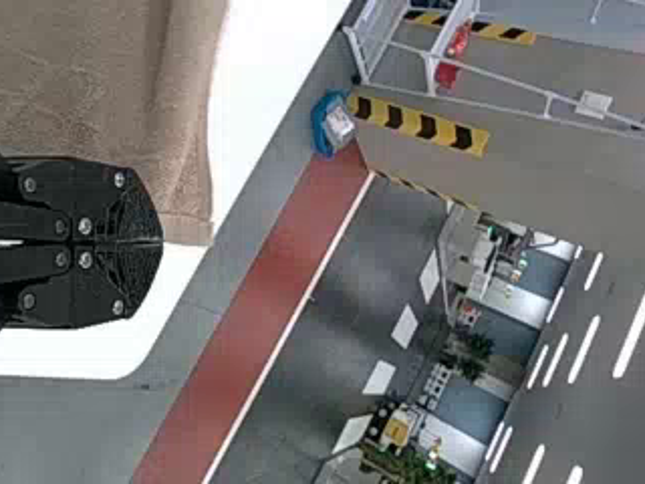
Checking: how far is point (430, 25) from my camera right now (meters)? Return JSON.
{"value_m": 2.478}
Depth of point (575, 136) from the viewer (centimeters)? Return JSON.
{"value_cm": 207.2}
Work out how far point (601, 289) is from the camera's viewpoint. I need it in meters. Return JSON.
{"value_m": 9.602}
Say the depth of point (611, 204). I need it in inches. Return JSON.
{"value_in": 83.1}
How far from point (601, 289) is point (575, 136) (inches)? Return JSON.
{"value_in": 357.8}
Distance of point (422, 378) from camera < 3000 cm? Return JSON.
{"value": true}
